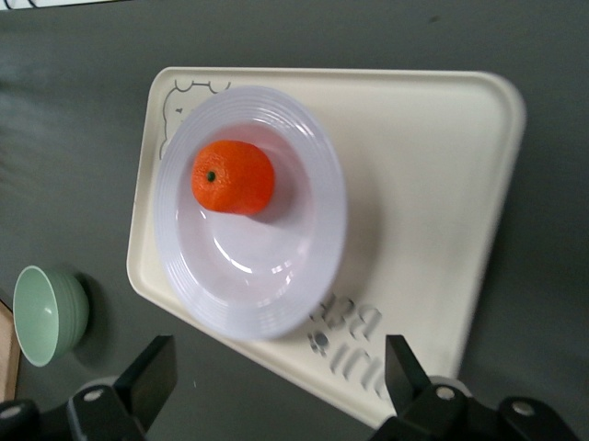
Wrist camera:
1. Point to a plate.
(x=277, y=277)
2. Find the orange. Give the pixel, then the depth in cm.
(x=232, y=177), 27.9 centimetres
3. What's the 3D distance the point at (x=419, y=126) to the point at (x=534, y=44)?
Measured in 3D, the distance from the point at (x=419, y=126) to the point at (x=534, y=44) is 8.4 centimetres.
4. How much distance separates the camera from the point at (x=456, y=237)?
In this image, the depth of the point at (x=456, y=237) is roughly 25.1 centimetres.
